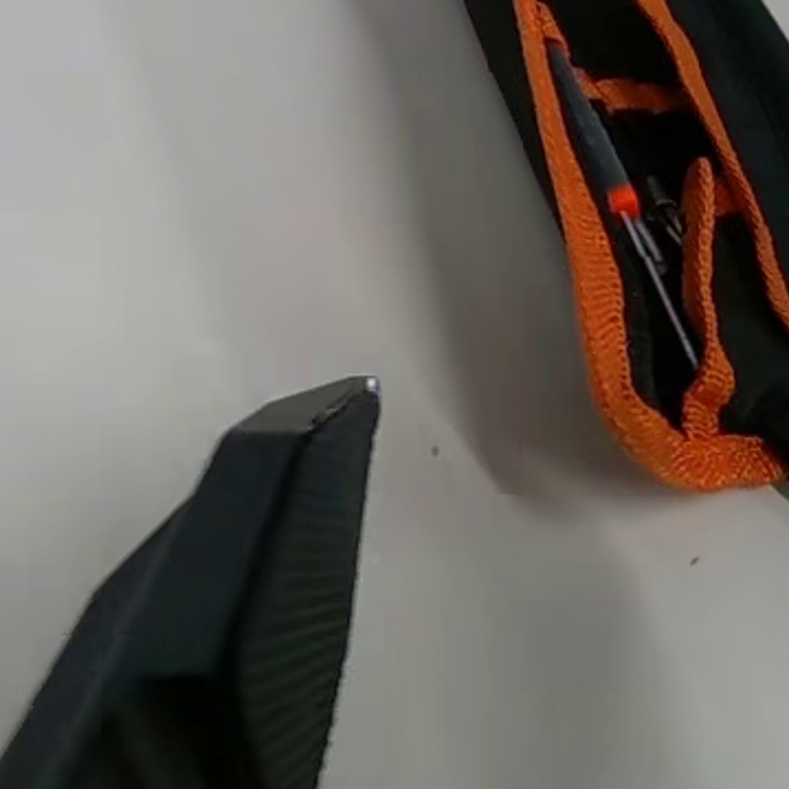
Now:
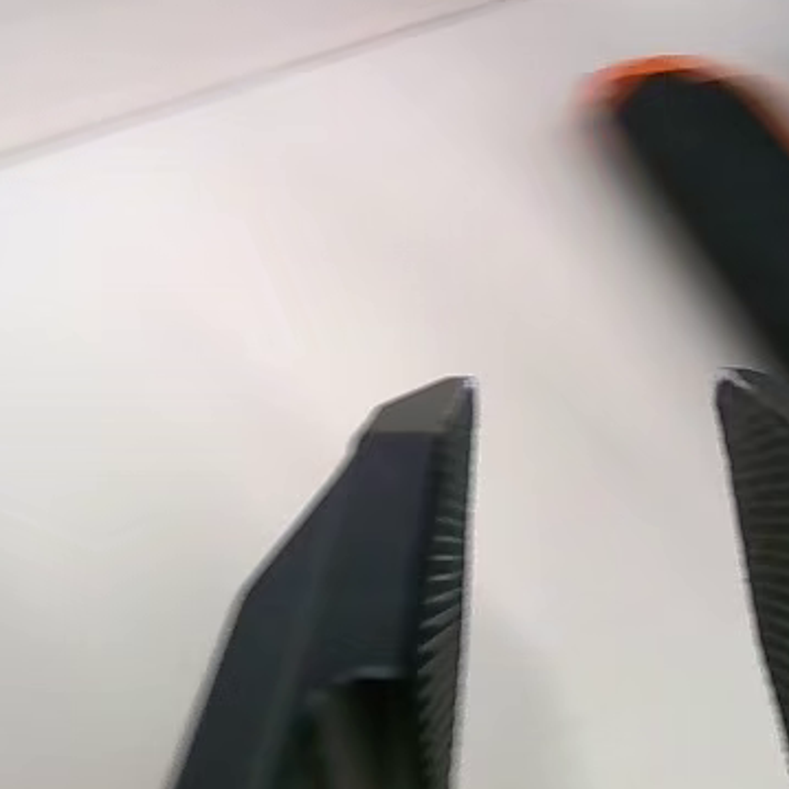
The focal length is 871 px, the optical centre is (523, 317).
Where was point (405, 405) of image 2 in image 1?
on the gripper
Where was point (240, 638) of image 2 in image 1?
on the gripper
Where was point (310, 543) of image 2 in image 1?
on the gripper
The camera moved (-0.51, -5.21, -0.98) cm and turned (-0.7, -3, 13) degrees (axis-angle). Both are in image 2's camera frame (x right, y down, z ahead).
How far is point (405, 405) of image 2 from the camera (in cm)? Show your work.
In image 1: it moves with the camera, so can't triangulate
Depth ≈ 8.4 cm
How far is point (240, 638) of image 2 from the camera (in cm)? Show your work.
In image 1: it moves with the camera, so can't triangulate
Depth ≈ 6.2 cm
